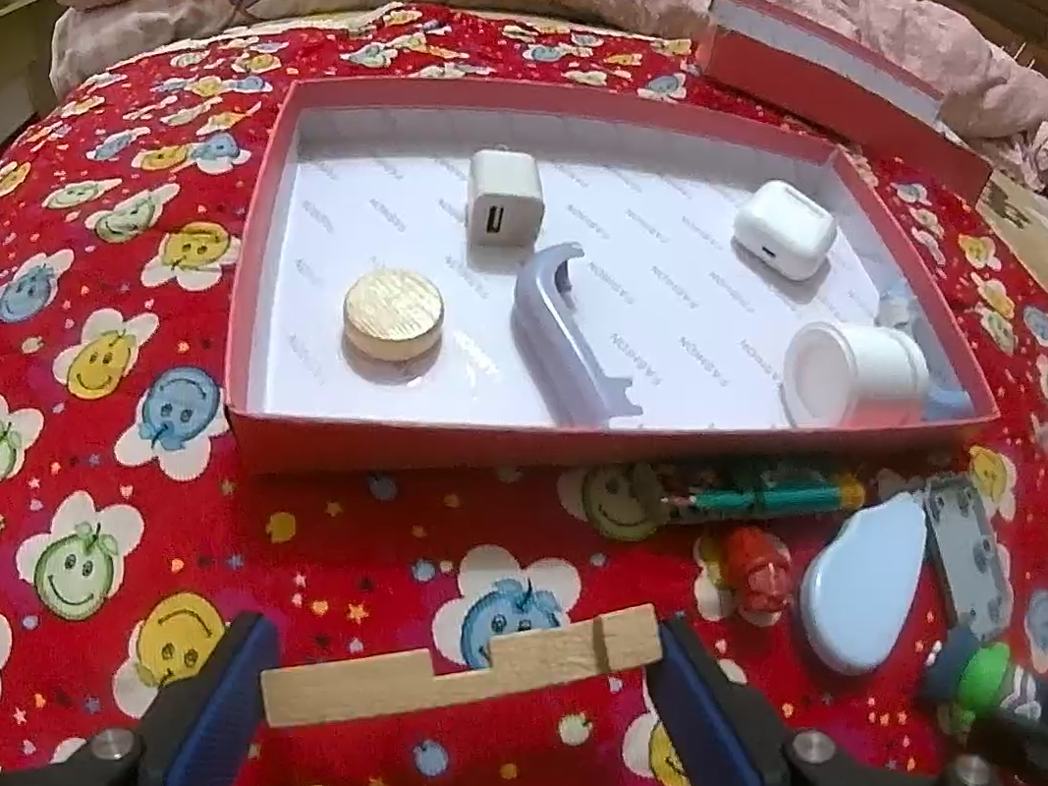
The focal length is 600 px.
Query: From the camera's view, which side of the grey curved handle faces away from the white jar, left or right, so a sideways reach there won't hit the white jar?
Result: left
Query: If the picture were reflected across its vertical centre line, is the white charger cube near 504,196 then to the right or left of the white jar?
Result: right
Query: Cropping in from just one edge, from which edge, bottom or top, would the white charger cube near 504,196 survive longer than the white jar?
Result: bottom
